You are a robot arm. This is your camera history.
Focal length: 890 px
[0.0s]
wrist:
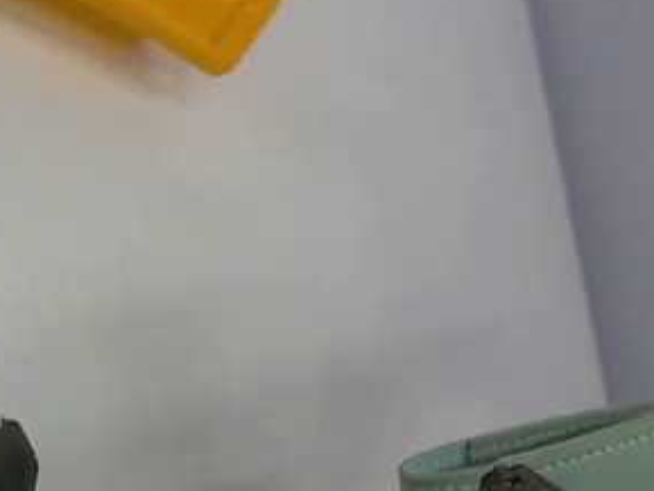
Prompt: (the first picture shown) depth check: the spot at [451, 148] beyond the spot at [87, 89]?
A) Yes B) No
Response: A) Yes

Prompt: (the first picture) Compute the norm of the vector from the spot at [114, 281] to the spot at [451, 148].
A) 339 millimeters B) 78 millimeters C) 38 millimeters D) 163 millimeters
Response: A) 339 millimeters

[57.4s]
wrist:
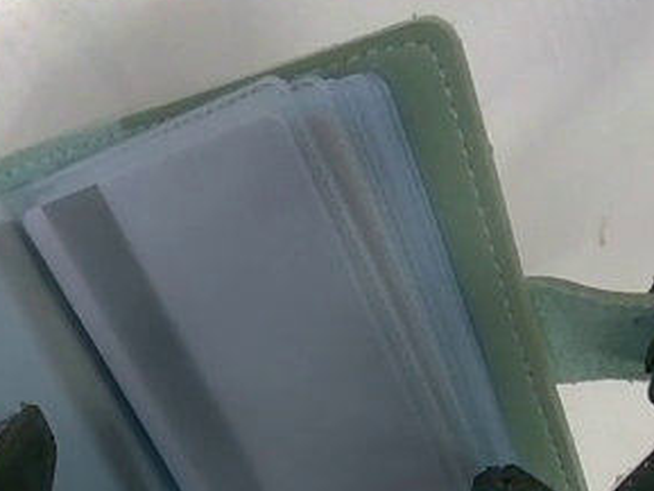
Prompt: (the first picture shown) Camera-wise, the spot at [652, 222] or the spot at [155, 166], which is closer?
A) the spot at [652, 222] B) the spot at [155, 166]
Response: B) the spot at [155, 166]

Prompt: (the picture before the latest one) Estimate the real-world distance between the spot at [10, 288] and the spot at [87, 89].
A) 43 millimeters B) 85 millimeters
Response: B) 85 millimeters

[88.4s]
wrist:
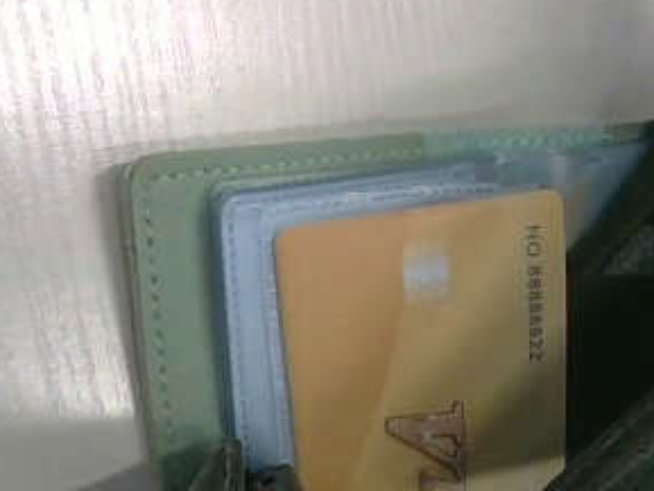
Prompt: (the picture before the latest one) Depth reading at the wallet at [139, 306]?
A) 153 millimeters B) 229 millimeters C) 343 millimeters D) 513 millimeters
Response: A) 153 millimeters

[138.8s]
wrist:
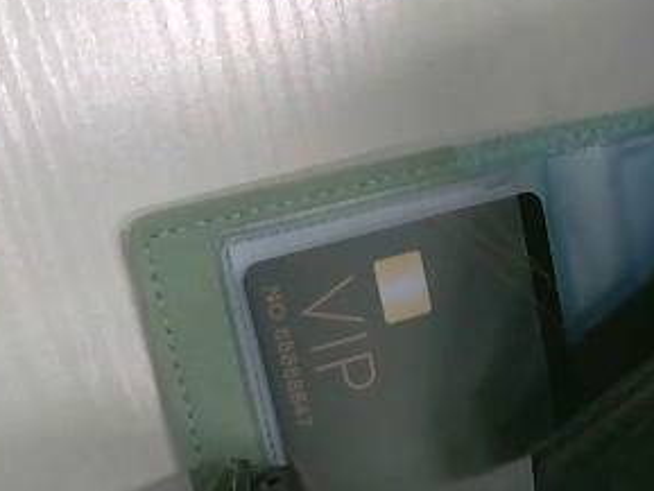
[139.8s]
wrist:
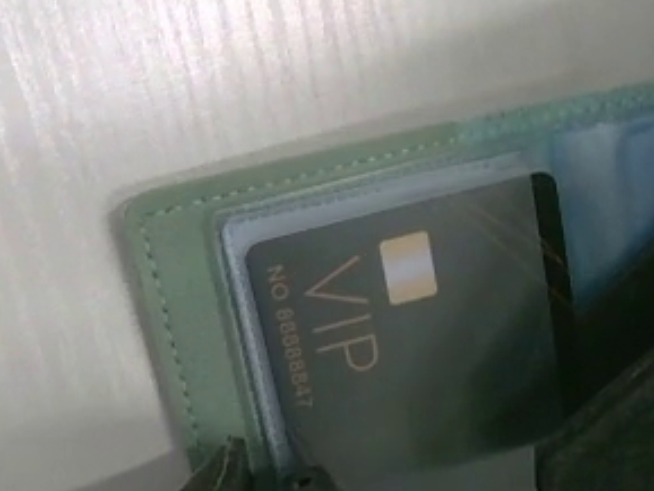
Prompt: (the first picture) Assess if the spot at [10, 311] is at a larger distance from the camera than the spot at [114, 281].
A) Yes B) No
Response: B) No

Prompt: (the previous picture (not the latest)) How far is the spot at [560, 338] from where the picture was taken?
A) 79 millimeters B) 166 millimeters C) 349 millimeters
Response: B) 166 millimeters

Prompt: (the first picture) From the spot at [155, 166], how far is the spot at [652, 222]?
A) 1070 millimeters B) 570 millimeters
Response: B) 570 millimeters

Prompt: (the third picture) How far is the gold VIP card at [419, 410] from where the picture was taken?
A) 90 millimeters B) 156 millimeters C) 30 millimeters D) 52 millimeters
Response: B) 156 millimeters

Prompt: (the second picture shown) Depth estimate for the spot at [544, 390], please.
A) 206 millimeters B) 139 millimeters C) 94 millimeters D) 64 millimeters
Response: B) 139 millimeters

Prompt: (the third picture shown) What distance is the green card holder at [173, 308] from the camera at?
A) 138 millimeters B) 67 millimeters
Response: A) 138 millimeters

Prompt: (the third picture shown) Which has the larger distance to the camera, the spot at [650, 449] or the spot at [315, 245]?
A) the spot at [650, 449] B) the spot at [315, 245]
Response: B) the spot at [315, 245]

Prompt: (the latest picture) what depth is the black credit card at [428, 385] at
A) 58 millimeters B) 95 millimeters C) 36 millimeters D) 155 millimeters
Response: D) 155 millimeters

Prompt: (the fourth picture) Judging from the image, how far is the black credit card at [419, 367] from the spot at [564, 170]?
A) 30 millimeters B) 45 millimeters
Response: B) 45 millimeters

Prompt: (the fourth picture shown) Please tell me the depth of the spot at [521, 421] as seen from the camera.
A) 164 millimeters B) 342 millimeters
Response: A) 164 millimeters

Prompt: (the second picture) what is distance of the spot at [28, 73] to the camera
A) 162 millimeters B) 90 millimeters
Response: A) 162 millimeters

